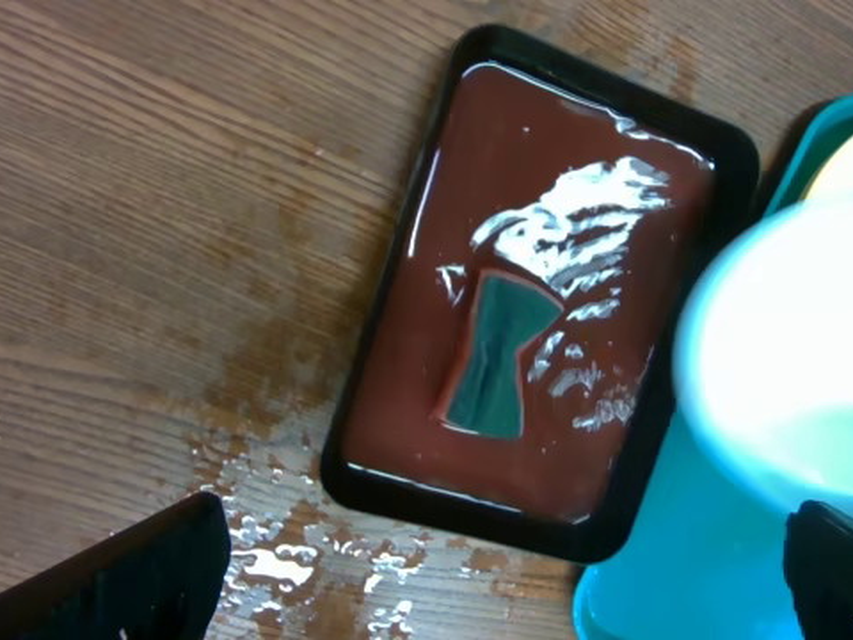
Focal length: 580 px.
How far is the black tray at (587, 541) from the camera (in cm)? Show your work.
Actual size ≈ 28.6 cm
Edge pixels: (455, 530), (626, 80)
Size in the image = √((626 − 455)² + (530 − 80)²) = 481 px
Distance from the camera = focal length × actual size / size in the image = 580 × 28.6 / 481 = 34.5 cm
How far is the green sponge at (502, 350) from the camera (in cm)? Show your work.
Actual size ≈ 9.8 cm
Edge pixels: (478, 432), (524, 281)
Size in the image = √((524 − 478)² + (432 − 281)²) = 158 px
Distance from the camera = focal length × actual size / size in the image = 580 × 9.8 / 158 = 36.0 cm
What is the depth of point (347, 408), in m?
0.34
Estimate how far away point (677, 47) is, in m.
0.35
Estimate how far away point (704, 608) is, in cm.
40.9
